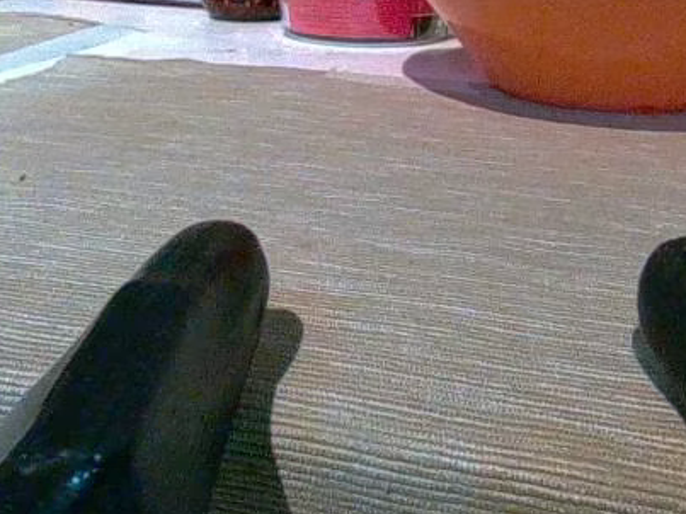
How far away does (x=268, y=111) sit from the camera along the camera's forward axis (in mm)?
248

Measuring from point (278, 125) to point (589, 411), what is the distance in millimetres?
160

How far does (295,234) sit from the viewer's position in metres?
0.15

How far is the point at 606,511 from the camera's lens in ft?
0.28

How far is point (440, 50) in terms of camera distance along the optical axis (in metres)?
0.36

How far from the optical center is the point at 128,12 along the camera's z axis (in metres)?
0.49

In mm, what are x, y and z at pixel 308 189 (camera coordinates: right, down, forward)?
(-9, -17, 179)

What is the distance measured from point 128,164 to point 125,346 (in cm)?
13.6

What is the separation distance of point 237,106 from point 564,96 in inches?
4.71

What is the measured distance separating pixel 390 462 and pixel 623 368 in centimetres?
4.2

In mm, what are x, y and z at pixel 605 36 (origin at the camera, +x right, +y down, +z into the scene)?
(84, -70, 210)

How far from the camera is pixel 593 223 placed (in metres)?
0.16

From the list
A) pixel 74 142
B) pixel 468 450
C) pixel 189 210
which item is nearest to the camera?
pixel 468 450

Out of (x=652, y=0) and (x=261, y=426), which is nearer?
(x=261, y=426)

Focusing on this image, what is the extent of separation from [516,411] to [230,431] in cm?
4.0

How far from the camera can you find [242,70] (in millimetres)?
310

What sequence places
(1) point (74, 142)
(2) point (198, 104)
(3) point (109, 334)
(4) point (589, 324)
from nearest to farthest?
1. (3) point (109, 334)
2. (4) point (589, 324)
3. (1) point (74, 142)
4. (2) point (198, 104)

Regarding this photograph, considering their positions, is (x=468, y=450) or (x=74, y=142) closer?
(x=468, y=450)

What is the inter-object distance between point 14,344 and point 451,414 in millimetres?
72

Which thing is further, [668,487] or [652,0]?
[652,0]

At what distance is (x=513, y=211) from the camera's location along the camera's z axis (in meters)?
0.16

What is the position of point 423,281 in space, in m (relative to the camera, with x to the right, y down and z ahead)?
(0.016, 0.005, 0.134)

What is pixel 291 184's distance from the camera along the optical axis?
181 mm
